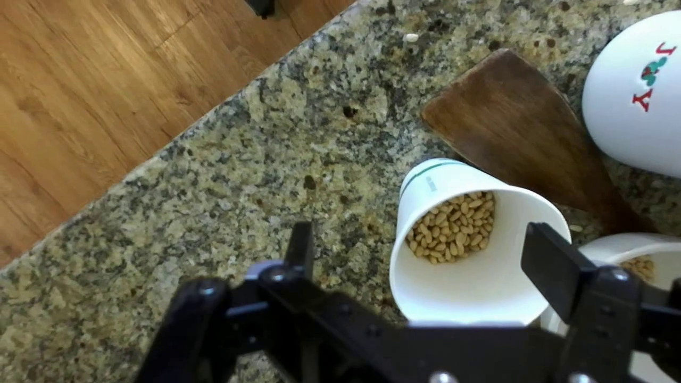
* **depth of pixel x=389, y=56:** 10.5 inches
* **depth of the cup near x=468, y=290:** 9.7 inches
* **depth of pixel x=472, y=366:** 3.2 inches
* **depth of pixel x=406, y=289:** 8.7 inches
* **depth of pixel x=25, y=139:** 47.9 inches
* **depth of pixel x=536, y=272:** 5.9 inches
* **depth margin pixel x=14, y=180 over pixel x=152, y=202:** 37.4 inches
